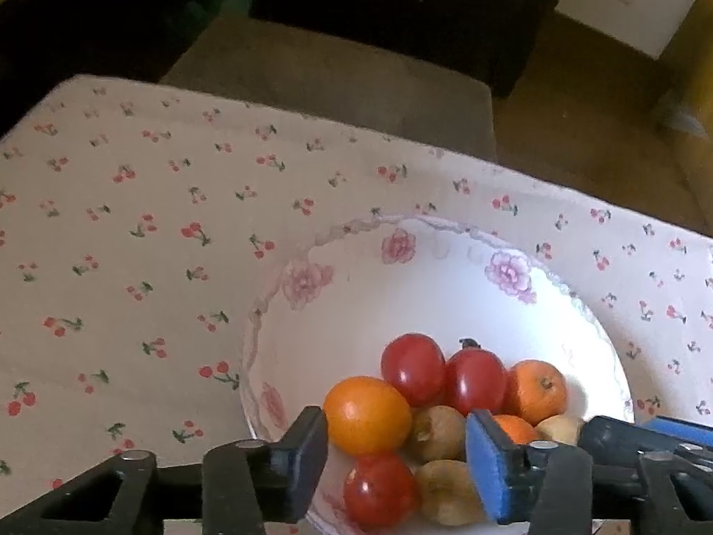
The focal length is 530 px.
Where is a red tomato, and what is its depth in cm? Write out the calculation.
Pixel: (380, 489)
Endpoints: (343, 495), (417, 486)
Size in the image = √((417 - 343)² + (495 - 486)²) = 75 px
Physical size ≈ 2.8 cm
Depth = focal length × physical size / size in the image = 530 × 2.8 / 75 = 19.8 cm
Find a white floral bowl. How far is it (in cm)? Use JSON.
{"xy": [372, 282], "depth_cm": 27.2}
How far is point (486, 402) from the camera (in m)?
0.230
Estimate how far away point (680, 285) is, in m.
0.372
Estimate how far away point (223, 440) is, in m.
0.212
